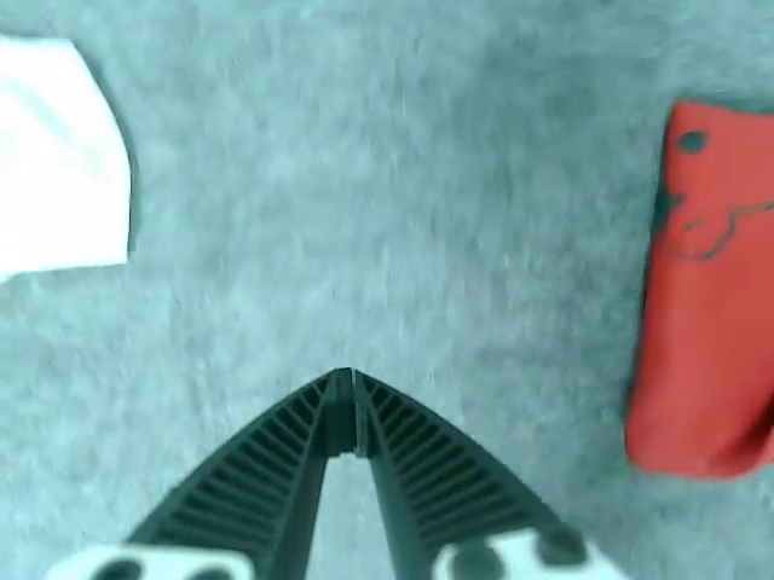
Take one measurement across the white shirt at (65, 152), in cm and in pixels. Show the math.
True size ~ 9.6 cm
Edge pixels: (65, 40), (65, 267)
Size in pixels = 267 - 40 = 227 px
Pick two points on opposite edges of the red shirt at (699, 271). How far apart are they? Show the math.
True size ~ 15.4 cm
Edge pixels: (699, 103), (699, 477)
Size in pixels = 477 - 103 = 374 px
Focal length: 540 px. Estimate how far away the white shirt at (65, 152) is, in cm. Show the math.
Distance from the camera = focal length * true size / size in pixels = 540 * 9.6 / 227 = 22.8 cm
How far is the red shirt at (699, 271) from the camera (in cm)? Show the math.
Distance from the camera = focal length * true size / size in pixels = 540 * 15.4 / 374 = 22.2 cm
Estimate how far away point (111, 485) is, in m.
0.261
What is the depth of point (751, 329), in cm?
22.3
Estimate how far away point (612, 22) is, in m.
0.226
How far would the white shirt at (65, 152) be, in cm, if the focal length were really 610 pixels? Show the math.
Distance from the camera = focal length * true size / size in pixels = 610 * 9.6 / 227 = 25.8 cm
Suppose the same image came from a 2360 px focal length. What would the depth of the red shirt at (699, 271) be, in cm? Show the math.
Distance from the camera = focal length * true size / size in pixels = 2360 * 15.4 / 374 = 97.2 cm
